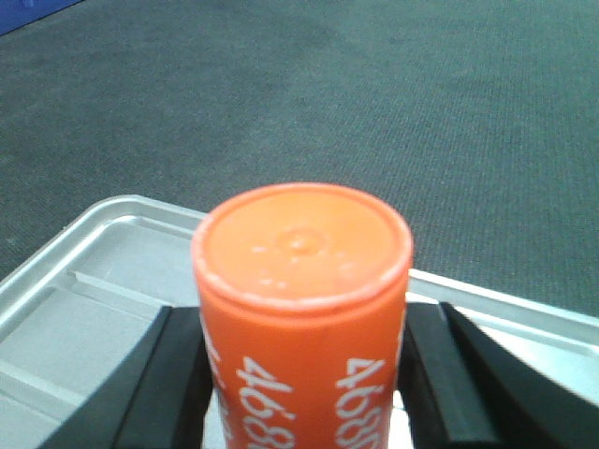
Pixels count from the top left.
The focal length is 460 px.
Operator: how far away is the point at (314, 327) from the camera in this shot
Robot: around 74 millimeters
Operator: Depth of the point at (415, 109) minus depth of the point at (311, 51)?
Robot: around -81 millimeters
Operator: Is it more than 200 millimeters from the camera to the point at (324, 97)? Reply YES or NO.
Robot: YES
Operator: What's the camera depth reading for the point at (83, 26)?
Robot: around 432 millimeters
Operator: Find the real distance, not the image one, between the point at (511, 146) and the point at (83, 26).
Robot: around 384 millimeters
